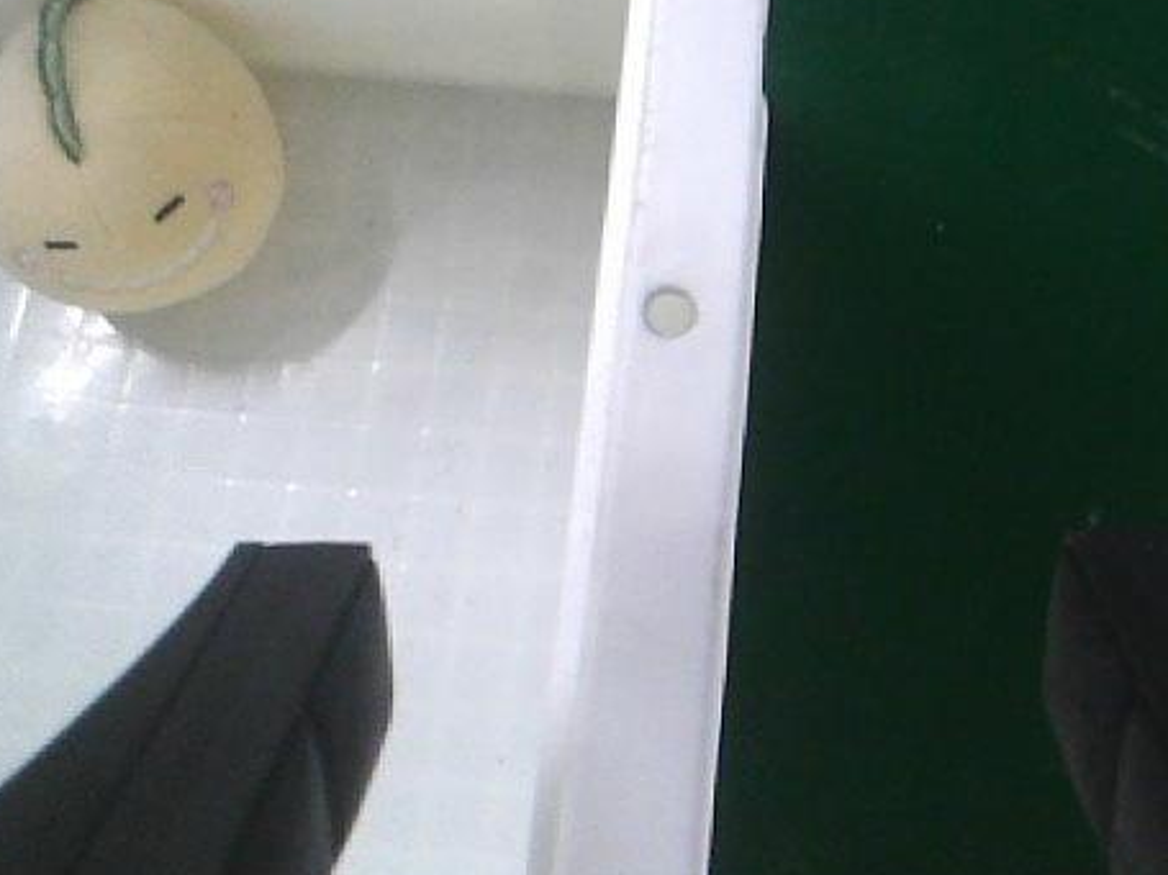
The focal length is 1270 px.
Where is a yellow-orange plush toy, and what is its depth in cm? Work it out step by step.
Location: (129, 173)
Edges: (54, 297), (194, 17)
Apparent size = sqrt((194 - 54)^2 + (297 - 17)^2) = 313 px
True size ≈ 7.7 cm
Depth = focal length * true size / apparent size = 1270 * 7.7 / 313 = 31.2 cm
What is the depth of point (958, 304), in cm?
37.2
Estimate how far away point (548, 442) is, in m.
0.344
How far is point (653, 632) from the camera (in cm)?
13.7
